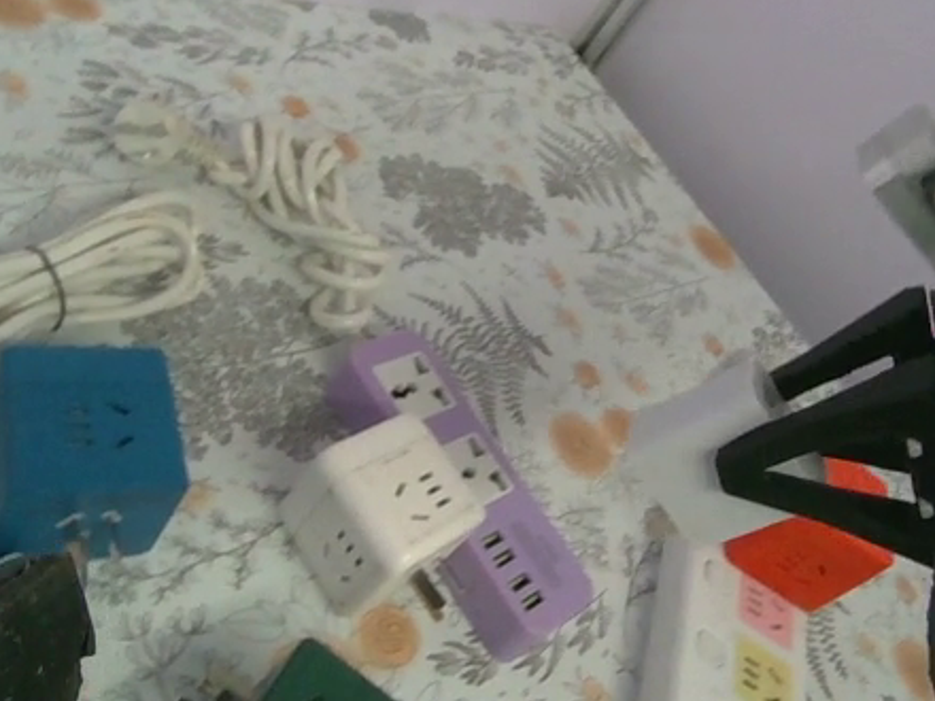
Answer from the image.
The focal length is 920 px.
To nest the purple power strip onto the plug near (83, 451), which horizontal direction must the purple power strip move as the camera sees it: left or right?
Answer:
Left.
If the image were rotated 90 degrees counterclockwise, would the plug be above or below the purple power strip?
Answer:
Below.
